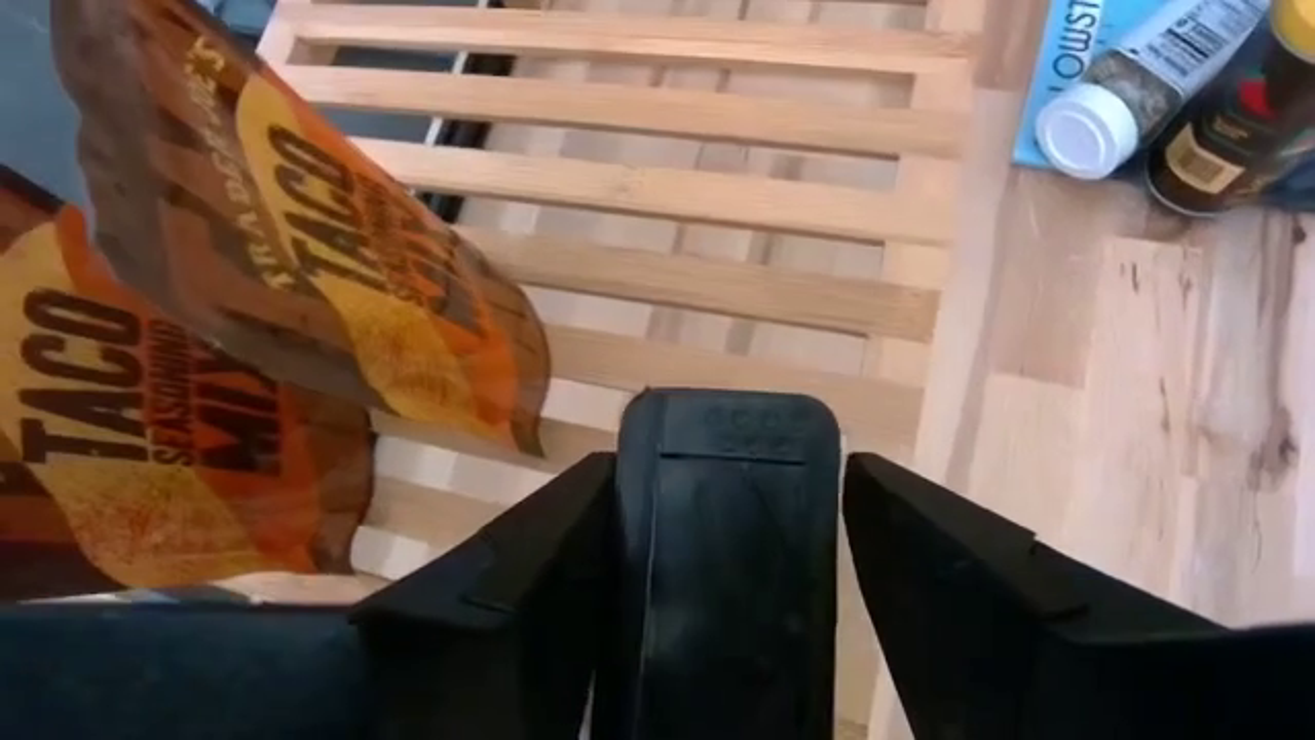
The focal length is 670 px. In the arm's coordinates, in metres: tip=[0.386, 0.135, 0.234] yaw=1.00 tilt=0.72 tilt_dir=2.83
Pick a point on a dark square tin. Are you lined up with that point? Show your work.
Dark square tin: pixel (730, 566)
Spot straight below the gripper: (724, 494)
Error right in the image ≈ 0.004 m
Error up in the image ≈ -0.013 m
Image right, in the arm's axes = (cos(yaw), sin(yaw)) = (cos(1.00), sin(1.00)) = (0.540, 0.841)
Image up, in the arm's axes = (-sin(yaw), cos(yaw)) = (-0.841, 0.540)
Move = error right * image right + error up * image up = 0.004 * (0.540, 0.841) + (-0.013) * (-0.841, 0.540) = (0.013, -0.004) m
Goal = tip + move = (0.386, 0.135) + (0.013, -0.004) = (0.399, 0.131) m
Distance to move = sqrt(0.013^2 + (-0.004)^2) = 0.014 m
Lined up (within 0.02 m)? 0.014 < 0.02, so yes
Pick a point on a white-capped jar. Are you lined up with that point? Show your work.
White-capped jar: pixel (1100, 112)
Spot straight below the gripper: (724, 494)
Error right in the image ≈ 0.154 m
Error up in the image ≈ 0.195 m
Image right, in the arm's axes = (cos(yaw), sin(yaw)) = (cos(1.00), sin(1.00)) = (0.540, 0.841)
Image up, in the arm's axes = (-sin(yaw), cos(yaw)) = (-0.841, 0.540)
Move = error right * image right + error up * image up = 0.154 * (0.540, 0.841) + 0.195 * (-0.841, 0.540) = (-0.081, 0.235) m
Goal = tip + move = (0.386, 0.135) + (-0.081, 0.235) = (0.305, 0.370) m
Distance to move = sqrt((-0.081)^2 + 0.235^2) = 0.249 m
Lined up (within 0.02 m)? 0.249 >= 0.02, so no
